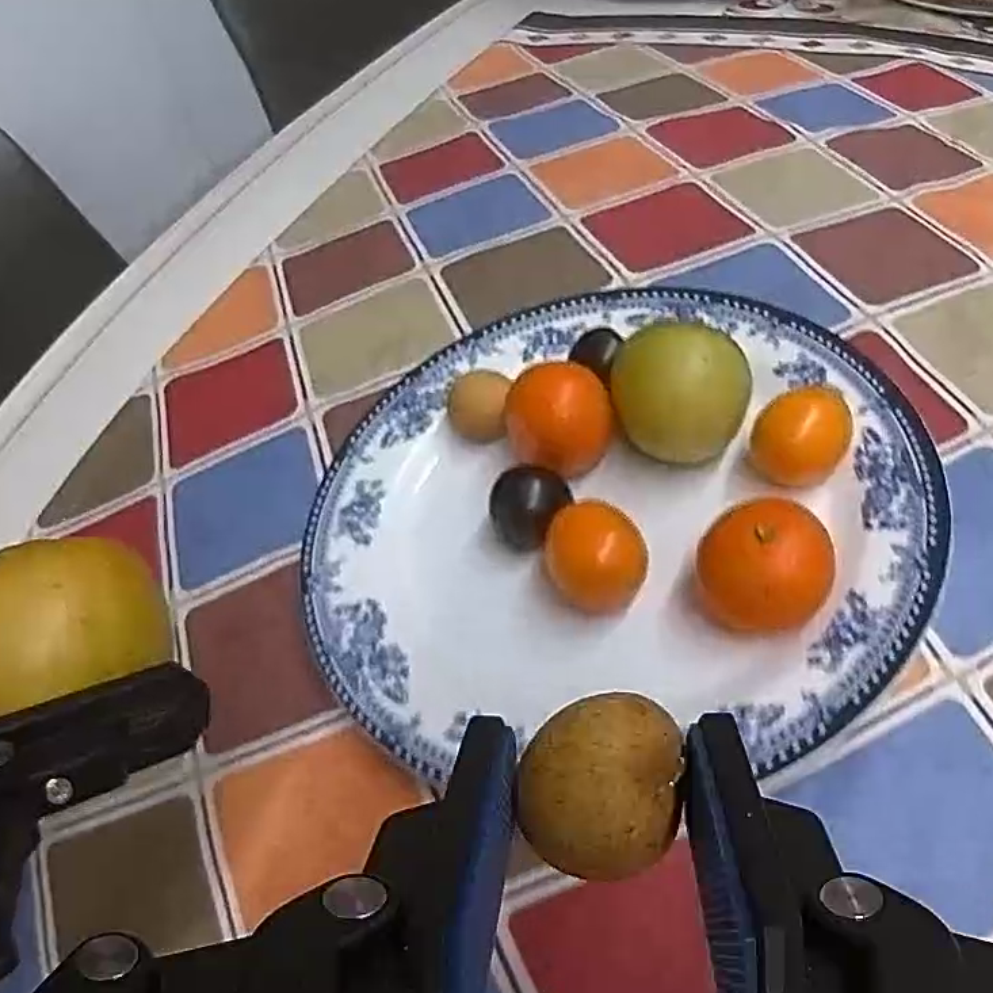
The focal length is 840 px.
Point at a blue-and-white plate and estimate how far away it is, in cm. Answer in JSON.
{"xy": [432, 625], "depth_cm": 26.4}
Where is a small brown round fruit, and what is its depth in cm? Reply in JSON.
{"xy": [477, 393], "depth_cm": 30.2}
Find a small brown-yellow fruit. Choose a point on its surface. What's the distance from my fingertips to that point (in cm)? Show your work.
Where the fingertips would meet: pixel (606, 747), depth ≈ 12.9 cm
Small brown-yellow fruit: pixel (598, 771), depth ≈ 10.8 cm
Ahead = object depth − fingertip depth = 10.8 − 12.9 = -2.1 cm
Right of the fingertips ≈ -0.1 cm
Down from the fingertips ≈ -0.2 cm
Total distance = √(ahead² + right² + down²) = √((-2.1)² + (-0.1)² + (-0.2)²) = 2.1 cm
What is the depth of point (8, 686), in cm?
12.5
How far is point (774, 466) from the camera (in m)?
0.27
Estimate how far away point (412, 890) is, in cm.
7.6
